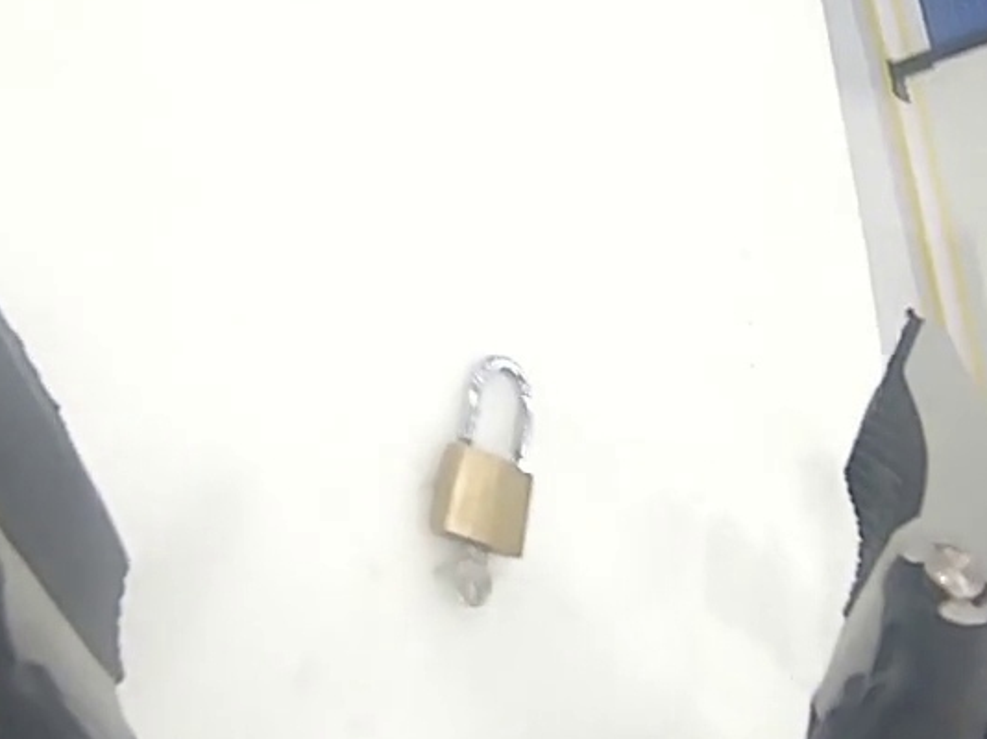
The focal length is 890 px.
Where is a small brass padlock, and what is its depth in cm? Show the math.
Position in the image: (481, 496)
Edges: (464, 600), (503, 357)
Apparent size = √((503 - 464)² + (600 - 357)²) = 246 px
True size ≈ 9.8 cm
Distance = focal length × true size / apparent size = 890 × 9.8 / 246 = 35.5 cm
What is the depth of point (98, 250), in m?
0.255
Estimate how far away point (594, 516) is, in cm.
40.3
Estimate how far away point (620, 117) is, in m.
0.477
